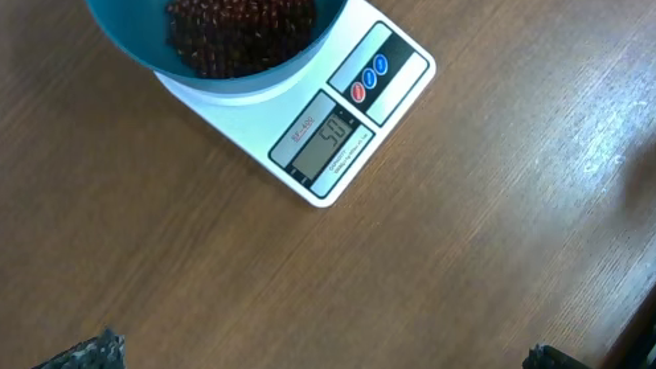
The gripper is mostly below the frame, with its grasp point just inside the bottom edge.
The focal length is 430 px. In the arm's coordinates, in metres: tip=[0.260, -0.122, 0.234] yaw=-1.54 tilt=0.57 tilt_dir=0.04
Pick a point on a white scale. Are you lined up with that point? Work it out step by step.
White scale: pixel (310, 126)
Spot straight below the gripper: (329, 293)
Error right in the picture: about -0.016 m
Error up in the picture: about 0.128 m
Picture right, in the arm's axes = (cos(yaw), sin(yaw)) = (cos(-1.54), sin(-1.54)) = (0.031, -1.000)
Picture up, in the arm's axes = (-sin(yaw), cos(yaw)) = (1.000, 0.031)
Move = error right * picture right + error up * picture up = -0.016 * (0.031, -1.000) + 0.128 * (1.000, 0.031) = (0.128, 0.020) m
Target = tip + move = (0.260, -0.122) + (0.128, 0.020) = (0.388, -0.102) m
Length of the move = sqrt(0.128^2 + 0.020^2) = 0.130 m
Lined up (within 0.02 m)? 0.130 >= 0.02, so no
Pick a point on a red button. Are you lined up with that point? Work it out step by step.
Red button: pixel (357, 91)
Spot straight below the gripper: (329, 293)
Error right in the picture: about 0.021 m
Error up in the picture: about 0.156 m
Picture right, in the arm's axes = (cos(yaw), sin(yaw)) = (cos(-1.54), sin(-1.54)) = (0.031, -1.000)
Picture up, in the arm's axes = (-sin(yaw), cos(yaw)) = (1.000, 0.031)
Move = error right * picture right + error up * picture up = 0.021 * (0.031, -1.000) + 0.156 * (1.000, 0.031) = (0.157, -0.016) m
Target = tip + move = (0.260, -0.122) + (0.157, -0.016) = (0.417, -0.138) m
Length of the move = sqrt(0.157^2 + (-0.016)^2) = 0.158 m
Lined up (within 0.02 m)? 0.158 >= 0.02, so no
